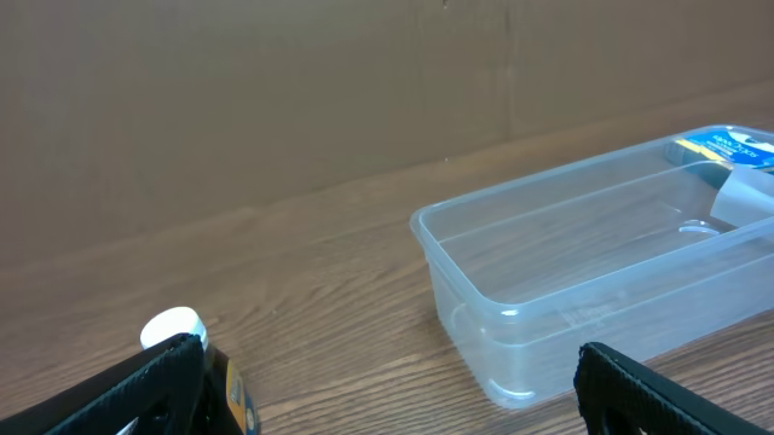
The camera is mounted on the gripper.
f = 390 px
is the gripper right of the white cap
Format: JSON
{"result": true}
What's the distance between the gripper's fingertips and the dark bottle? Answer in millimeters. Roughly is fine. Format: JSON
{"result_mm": 182}
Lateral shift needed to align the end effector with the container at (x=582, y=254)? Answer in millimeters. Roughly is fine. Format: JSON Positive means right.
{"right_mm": 184}
